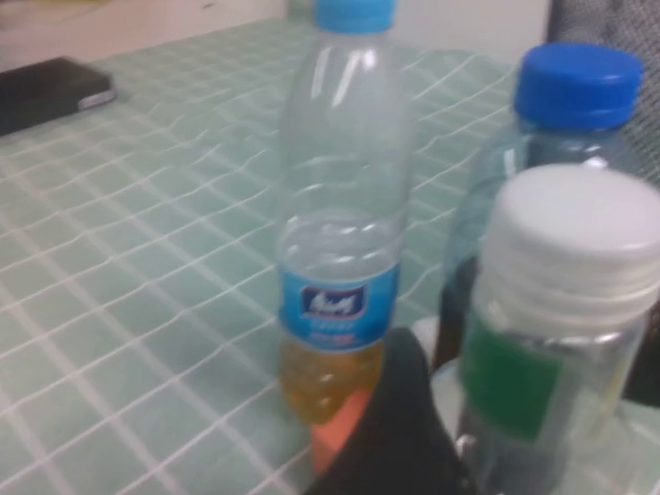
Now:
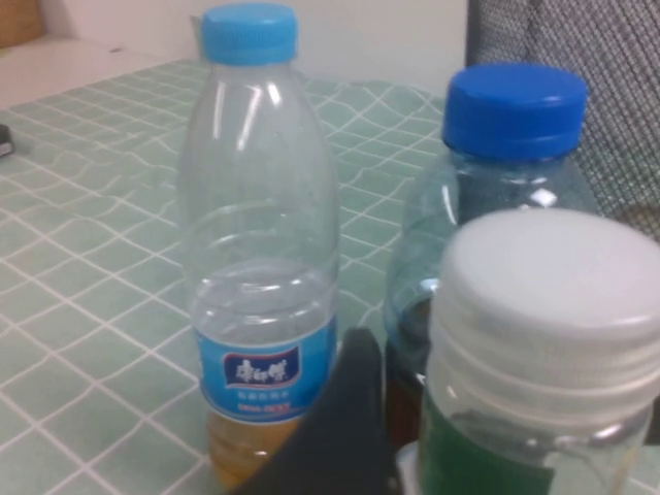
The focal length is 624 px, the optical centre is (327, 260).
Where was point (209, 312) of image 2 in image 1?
[293, 249]
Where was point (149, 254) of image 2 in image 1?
[231, 203]
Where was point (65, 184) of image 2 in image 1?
[159, 134]
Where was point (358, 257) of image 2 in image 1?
[423, 219]
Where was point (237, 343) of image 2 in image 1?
[315, 278]
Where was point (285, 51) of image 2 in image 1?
[382, 21]
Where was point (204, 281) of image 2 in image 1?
[292, 221]
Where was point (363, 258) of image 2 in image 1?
[428, 221]
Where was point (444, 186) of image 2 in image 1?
[509, 151]
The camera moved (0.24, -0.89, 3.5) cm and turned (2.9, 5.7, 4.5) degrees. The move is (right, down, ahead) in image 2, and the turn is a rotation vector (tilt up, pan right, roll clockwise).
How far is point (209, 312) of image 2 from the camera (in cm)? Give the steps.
In image 1: (293, 249)
Lens distortion: small
With the camera's turn undone = (293, 249) rotated by (-2.9, -5.7, -4.5) degrees = (231, 286)
Shift in y = 286 - 312 = -26 px
Pixels from centre = 286 - 260 = 26 px
Depth = (focal length * move down - pixels from centre * move ahead) / shift = (624 * (-0.89) - 26 * 3.5) / (-26) = (-555.36 - 91) / (-26) = -646.36 / (-26) = 24.9 cm
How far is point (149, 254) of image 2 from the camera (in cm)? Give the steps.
In image 1: (231, 203)
Lens distortion: small
With the camera's turn undone = (231, 203) rotated by (-2.9, -5.7, -4.5) degrees = (164, 244)
Shift in x = 164 - 149 = 15 px
Pixels from centre = 164 - 327 = -163 px
Depth = (focal length * move right - pixels from centre * move ahead) / shift = (624 * 0.24 - (-163) * 3.5) / 15 = (149.76 - (-570.5)) / 15 = 720.26 / 15 = 48.0 cm
